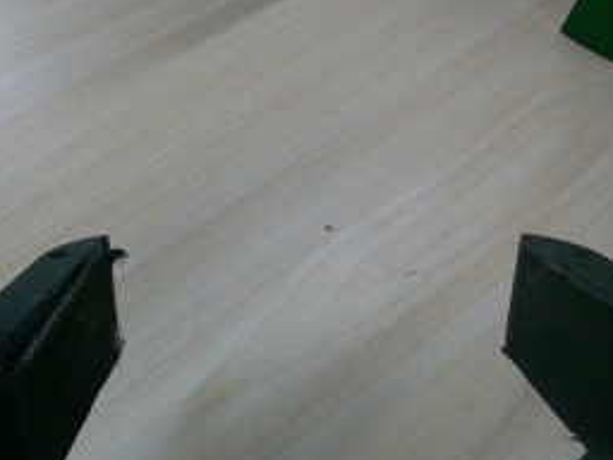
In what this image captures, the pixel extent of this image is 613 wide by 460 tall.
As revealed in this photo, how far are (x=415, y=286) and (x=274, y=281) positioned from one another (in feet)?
0.130

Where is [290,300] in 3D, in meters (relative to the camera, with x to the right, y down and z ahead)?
(-0.005, 0.020, 0.145)

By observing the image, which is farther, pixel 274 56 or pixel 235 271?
pixel 274 56

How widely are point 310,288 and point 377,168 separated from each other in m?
0.048

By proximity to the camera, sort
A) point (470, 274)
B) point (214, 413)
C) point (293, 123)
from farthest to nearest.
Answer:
point (293, 123) > point (470, 274) > point (214, 413)

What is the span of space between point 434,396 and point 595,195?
85 mm

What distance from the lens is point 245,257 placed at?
151 millimetres

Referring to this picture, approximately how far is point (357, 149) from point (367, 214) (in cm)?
2.5

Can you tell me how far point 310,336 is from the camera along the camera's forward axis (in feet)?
0.459

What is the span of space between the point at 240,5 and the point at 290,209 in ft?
0.325

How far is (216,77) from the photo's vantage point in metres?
0.187

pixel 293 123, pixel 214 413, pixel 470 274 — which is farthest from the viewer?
pixel 293 123

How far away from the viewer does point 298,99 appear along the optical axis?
0.183 meters

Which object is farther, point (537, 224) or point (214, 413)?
point (537, 224)

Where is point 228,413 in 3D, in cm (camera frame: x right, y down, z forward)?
(-2.0, 4.6, 12.9)

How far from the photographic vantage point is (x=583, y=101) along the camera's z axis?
187mm

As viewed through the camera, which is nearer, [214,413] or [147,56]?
[214,413]

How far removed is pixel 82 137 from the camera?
17.1 centimetres

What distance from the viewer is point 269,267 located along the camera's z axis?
15.0cm

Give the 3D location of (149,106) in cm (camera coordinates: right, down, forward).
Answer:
(-5.5, -4.3, 17.9)

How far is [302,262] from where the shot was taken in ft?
0.495

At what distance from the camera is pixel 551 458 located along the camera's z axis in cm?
12.8
